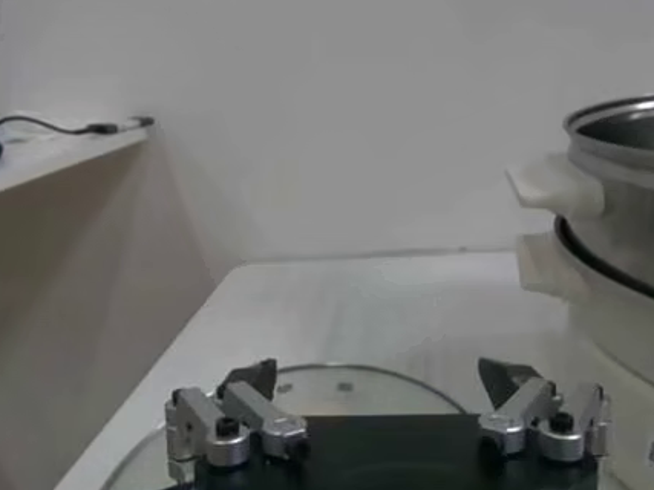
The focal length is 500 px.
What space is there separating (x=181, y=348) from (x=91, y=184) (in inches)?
13.35

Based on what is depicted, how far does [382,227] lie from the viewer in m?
0.70

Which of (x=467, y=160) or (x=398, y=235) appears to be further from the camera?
(x=398, y=235)

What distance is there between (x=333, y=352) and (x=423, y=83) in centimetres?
34.8

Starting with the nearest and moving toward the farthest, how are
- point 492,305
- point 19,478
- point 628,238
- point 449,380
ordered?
point 628,238
point 449,380
point 492,305
point 19,478

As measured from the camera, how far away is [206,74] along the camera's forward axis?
66.3 centimetres

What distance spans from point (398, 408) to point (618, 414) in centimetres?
16.4

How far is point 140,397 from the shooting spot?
472 millimetres

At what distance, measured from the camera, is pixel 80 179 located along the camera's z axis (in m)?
0.75

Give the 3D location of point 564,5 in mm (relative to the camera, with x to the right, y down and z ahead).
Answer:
(271, -273, 559)

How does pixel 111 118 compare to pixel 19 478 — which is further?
pixel 19 478

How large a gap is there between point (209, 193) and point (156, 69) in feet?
0.57

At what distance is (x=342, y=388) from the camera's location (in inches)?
17.10

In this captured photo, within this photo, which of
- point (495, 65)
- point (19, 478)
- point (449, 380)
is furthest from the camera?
point (19, 478)

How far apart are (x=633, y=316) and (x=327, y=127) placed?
1.553ft

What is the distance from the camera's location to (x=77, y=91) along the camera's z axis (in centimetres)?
70.2

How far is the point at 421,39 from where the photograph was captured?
1.972ft

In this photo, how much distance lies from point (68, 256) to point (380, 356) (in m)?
0.56

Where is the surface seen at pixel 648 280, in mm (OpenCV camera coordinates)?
(165, 18, 248)

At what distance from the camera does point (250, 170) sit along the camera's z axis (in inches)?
27.61

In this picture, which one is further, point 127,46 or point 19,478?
point 19,478

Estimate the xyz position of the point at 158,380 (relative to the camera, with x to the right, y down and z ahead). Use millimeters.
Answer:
(-163, 131, 494)

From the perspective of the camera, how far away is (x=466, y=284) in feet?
1.98
